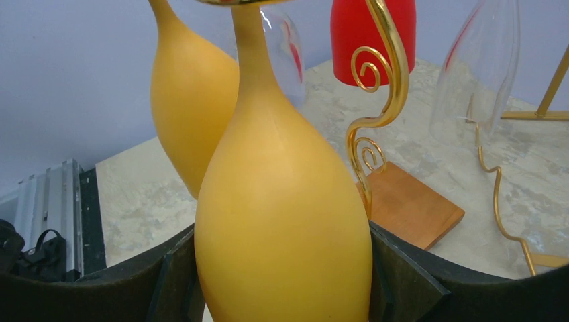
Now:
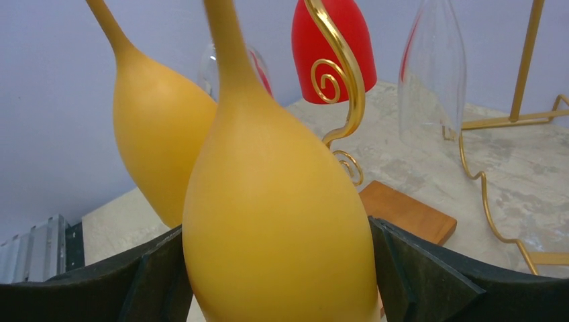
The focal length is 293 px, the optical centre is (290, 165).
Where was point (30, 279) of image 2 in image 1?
[49, 219]
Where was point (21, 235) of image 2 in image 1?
[37, 176]
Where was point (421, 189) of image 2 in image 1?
[433, 175]
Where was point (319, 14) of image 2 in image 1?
[373, 0]
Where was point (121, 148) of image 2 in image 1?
[155, 120]
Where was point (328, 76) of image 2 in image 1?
[370, 65]
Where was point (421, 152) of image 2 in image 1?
[438, 137]
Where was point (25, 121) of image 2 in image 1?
[40, 63]
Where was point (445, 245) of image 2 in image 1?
[449, 233]
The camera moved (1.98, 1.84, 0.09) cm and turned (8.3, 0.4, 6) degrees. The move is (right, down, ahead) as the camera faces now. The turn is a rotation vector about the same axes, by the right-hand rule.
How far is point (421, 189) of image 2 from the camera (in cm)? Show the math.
Same point in image 1: (433, 175)
Lens distortion: small
With the camera's turn undone = (433, 175) rotated by (-8.3, -0.4, -6) degrees = (435, 203)
Parallax in x = 435 - 421 = 14 px
Pixels from centre = 435 - 290 = 145 px
Depth = (focal length * move right - pixels from centre * move ahead) / parallax = (293 * 1.98 - 145 * 0.09) / 14 = (580.14 - 13.05) / 14 = 567.09 / 14 = 40.5 cm
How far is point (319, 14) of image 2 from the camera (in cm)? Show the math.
Same point in image 1: (373, 0)
Lens distortion: small
With the camera's turn undone = (373, 0) rotated by (-8.3, -0.4, -6) degrees = (351, 45)
Parallax in x = 351 - 319 = 32 px
Pixels from centre = 351 - 290 = 61 px
Depth = (focal length * move right - pixels from centre * move ahead) / parallax = (293 * 1.98 - 61 * 0.09) / 32 = (580.14 - 5.49) / 32 = 574.65 / 32 = 18.0 cm
